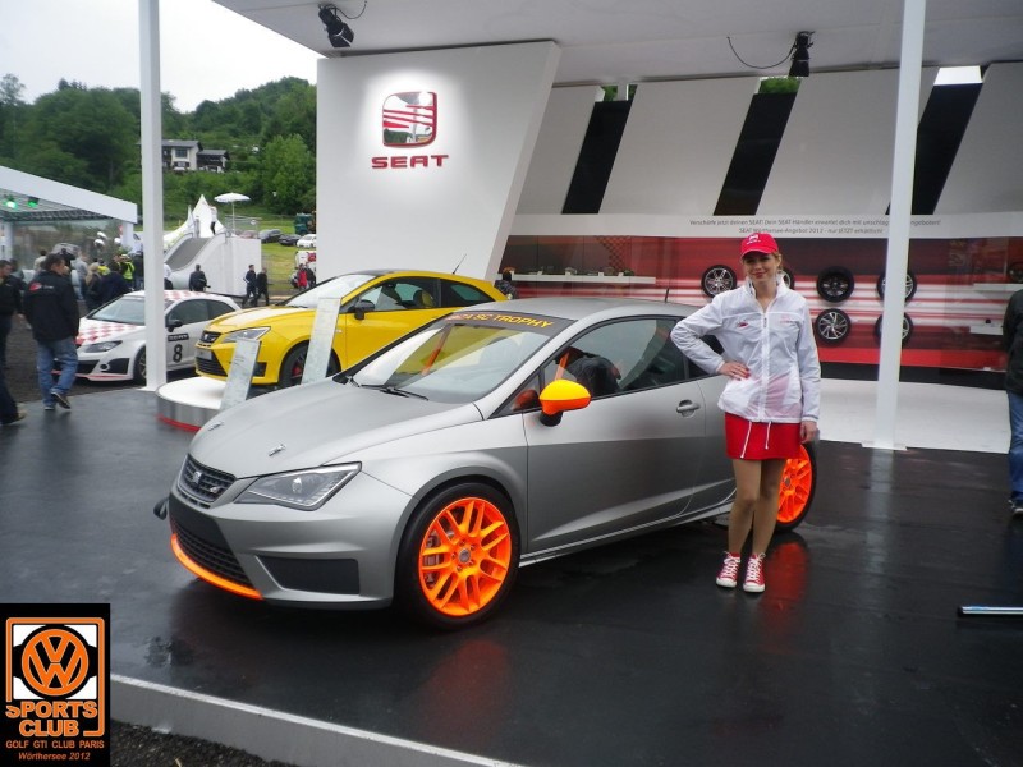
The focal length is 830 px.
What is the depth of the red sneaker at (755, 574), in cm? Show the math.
Opposite edges: (753, 554), (753, 593)
Real size across the view ≈ 19.4 cm
Size in pixels = 593 - 554 = 39 px
Depth = focal length × real size / size in pixels = 830 × 19.4 / 39 = 412.9 cm
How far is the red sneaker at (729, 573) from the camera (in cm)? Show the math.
Opposite edges: (731, 554), (725, 589)
Real size across the view ≈ 17.8 cm
Size in pixels = √((731 - 725)² + (589 - 554)²) = 36 px
Depth = focal length × real size / size in pixels = 830 × 17.8 / 36 = 410.4 cm
